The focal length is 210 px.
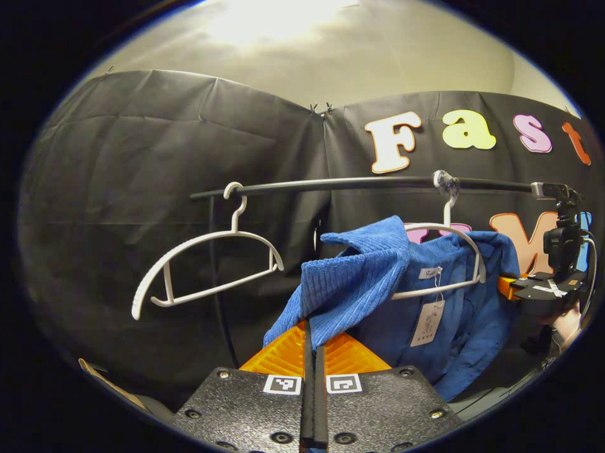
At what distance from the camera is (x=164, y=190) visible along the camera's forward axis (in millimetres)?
465

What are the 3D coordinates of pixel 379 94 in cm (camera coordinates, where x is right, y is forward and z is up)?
(42.5, 86.2, 86.8)

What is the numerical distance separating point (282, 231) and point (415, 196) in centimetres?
54.1

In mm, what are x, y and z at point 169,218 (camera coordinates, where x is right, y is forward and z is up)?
(-370, 470, 28)

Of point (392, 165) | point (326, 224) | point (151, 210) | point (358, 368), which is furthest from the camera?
point (326, 224)

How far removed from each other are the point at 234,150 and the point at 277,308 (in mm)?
682

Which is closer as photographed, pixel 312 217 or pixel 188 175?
pixel 188 175

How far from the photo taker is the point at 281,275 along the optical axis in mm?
745

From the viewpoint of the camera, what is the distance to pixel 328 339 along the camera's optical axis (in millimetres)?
100

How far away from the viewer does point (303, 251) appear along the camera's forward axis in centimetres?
84.9

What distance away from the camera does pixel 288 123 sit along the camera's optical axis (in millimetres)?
877

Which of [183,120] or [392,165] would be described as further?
[392,165]

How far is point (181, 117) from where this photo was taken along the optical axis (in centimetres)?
50.1

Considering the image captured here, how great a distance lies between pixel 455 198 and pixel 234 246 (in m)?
0.596

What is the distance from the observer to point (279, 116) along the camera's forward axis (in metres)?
0.839

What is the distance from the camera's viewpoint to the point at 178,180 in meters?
0.497

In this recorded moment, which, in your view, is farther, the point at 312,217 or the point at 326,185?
the point at 312,217

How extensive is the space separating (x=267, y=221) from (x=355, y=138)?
25.87 inches

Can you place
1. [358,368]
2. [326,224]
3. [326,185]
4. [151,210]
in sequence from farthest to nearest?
[326,224]
[151,210]
[326,185]
[358,368]

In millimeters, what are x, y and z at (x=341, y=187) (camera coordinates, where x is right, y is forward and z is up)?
(52, 262, 60)

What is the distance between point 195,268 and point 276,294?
0.329 m

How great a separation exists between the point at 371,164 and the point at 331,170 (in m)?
0.234

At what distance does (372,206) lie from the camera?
2.646ft
